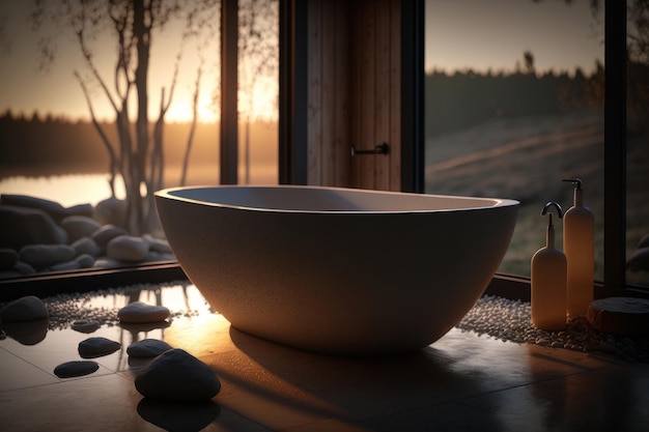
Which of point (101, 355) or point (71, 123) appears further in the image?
point (71, 123)

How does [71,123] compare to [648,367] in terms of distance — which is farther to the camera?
[71,123]

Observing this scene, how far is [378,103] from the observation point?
4.98 meters

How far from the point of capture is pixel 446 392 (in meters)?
2.40

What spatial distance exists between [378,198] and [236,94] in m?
1.48

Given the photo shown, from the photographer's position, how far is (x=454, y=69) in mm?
7324

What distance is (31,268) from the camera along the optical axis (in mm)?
4543

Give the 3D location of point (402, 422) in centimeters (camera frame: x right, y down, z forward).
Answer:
(21, 55, 213)

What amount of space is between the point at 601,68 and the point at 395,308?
446 centimetres

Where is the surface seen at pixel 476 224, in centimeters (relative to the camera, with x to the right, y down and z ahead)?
(49, 3, 261)

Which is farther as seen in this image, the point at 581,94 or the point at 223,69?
the point at 581,94

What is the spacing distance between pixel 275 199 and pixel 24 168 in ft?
5.66

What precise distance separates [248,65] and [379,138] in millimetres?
1126

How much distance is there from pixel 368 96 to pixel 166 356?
9.95 feet

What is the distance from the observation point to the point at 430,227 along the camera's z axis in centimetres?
253

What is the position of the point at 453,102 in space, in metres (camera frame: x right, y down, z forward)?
(1.20, -1.06, 7.48)

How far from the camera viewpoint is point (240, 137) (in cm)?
551

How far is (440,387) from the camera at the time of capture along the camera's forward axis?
2.45 m

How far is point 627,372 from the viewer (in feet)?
8.73

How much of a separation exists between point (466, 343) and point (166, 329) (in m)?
1.20

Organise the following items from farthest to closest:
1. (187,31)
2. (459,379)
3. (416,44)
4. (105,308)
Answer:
(187,31)
(416,44)
(105,308)
(459,379)

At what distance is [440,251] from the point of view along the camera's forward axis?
2.56 m

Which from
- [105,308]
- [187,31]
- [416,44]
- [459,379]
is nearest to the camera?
[459,379]
